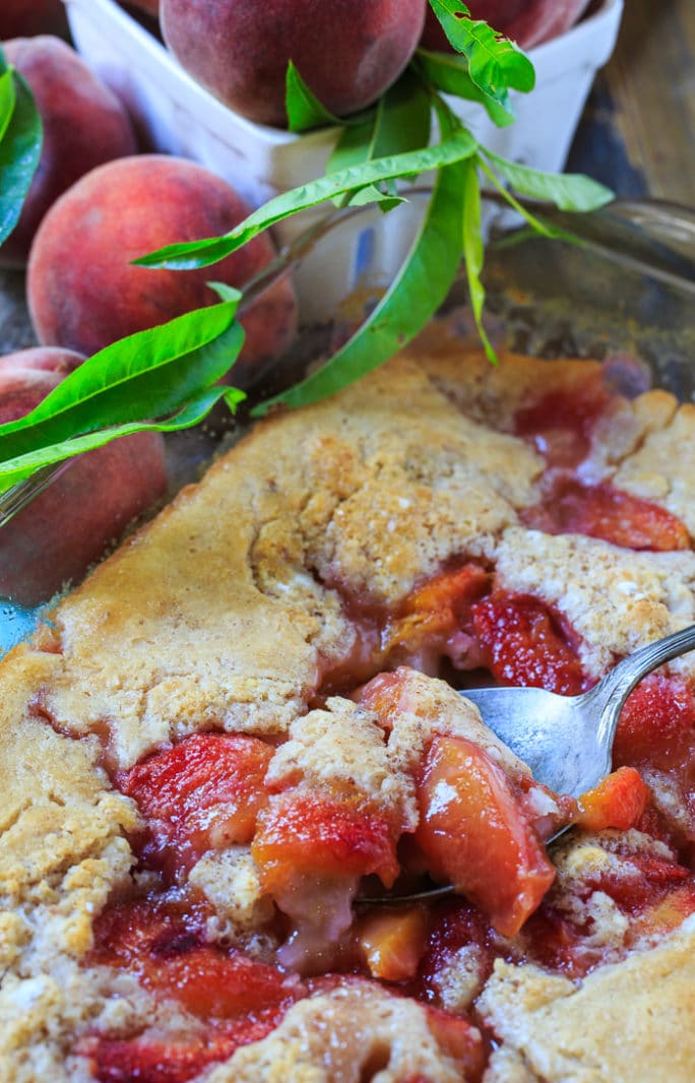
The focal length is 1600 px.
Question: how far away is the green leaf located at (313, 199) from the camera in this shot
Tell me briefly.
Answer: Roughly 37.7 cm from the viewpoint.

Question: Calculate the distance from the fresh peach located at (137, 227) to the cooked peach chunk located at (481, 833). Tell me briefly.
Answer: Estimated: 19.8 cm.

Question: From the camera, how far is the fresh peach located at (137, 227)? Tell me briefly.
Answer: It's about 43.9 cm away.

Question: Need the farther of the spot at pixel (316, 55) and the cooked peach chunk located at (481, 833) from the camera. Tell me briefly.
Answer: The spot at pixel (316, 55) is the farther one.

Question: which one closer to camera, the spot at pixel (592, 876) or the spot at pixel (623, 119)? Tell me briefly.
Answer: Closer: the spot at pixel (592, 876)

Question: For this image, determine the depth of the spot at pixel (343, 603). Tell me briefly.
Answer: The depth is 39.9 cm.

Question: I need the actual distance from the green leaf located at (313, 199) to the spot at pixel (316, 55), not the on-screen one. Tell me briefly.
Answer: My estimate is 5.9 cm.

